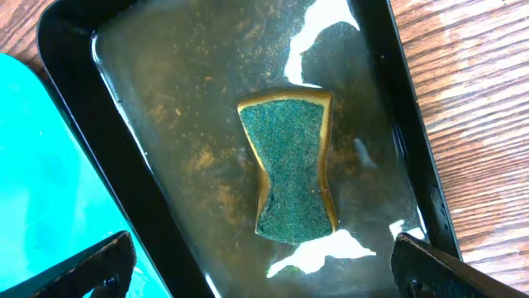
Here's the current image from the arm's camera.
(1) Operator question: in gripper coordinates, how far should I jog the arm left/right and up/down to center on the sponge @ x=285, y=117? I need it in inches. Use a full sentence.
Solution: To center the sponge @ x=285, y=117 on the tool axis, the gripper moves 0.5 in to the right and 0.9 in up.
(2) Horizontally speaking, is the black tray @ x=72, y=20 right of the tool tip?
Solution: No
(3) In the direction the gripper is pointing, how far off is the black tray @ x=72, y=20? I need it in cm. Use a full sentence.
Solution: In the gripper's forward direction, the gap from the tips to the black tray @ x=72, y=20 measures 10.8 cm.
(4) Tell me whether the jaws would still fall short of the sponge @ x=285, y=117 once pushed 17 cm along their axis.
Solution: No
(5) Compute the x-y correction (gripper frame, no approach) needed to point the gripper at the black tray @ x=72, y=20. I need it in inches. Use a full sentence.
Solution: Aligning the claw with the black tray @ x=72, y=20 in gripper coordinates takes 4.6 in to the left and 2.9 in up.
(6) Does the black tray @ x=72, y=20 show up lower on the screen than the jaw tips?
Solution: No.
